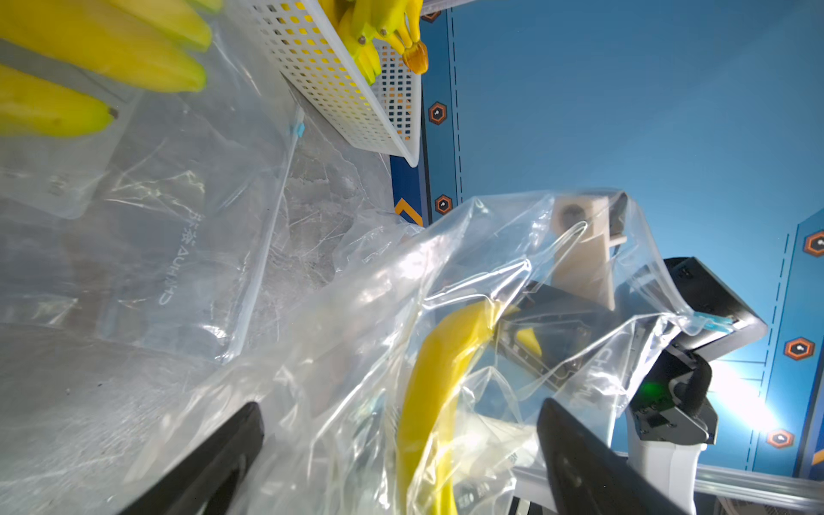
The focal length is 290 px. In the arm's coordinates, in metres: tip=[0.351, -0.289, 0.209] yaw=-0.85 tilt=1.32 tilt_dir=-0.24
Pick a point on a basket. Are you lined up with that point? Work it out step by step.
Basket: at (316, 67)
Spot straight below the gripper: (55, 370)
Offset right in the image ≈ 0.127 m
Offset up in the image ≈ 0.243 m
Image right, in the arm's axes = (cos(yaw), sin(yaw)) = (cos(-0.85), sin(-0.85)) = (0.660, -0.751)
Image up, in the arm's axes = (-sin(yaw), cos(yaw)) = (0.751, 0.660)
Move = offset right × image right + offset up × image up = 0.127 × (0.660, -0.751) + 0.243 × (0.751, 0.660) = (0.266, 0.065) m
Target = tip + move = (0.351, -0.289) + (0.266, 0.065) = (0.617, -0.224) m
Length of the move = √(0.266² + 0.065²) = 0.274 m
Lined up (within 0.02 m)? 0.274 ≥ 0.02, so no
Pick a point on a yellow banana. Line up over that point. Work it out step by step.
Yellow banana: at (187, 25)
Spot straight below the gripper: (55, 370)
Offset right in the image ≈ 0.019 m
Offset up in the image ≈ 0.193 m
Image right, in the arm's axes = (cos(yaw), sin(yaw)) = (cos(-0.85), sin(-0.85)) = (0.660, -0.751)
Image up, in the arm's axes = (-sin(yaw), cos(yaw)) = (0.751, 0.660)
Move = offset right × image right + offset up × image up = 0.019 × (0.660, -0.751) + 0.193 × (0.751, 0.660) = (0.157, 0.113) m
Target = tip + move = (0.351, -0.289) + (0.157, 0.113) = (0.508, -0.176) m
Length of the move = √(0.157² + 0.113²) = 0.193 m
Lined up before the move (within 0.02 m)? 0.193 ≥ 0.02, so no
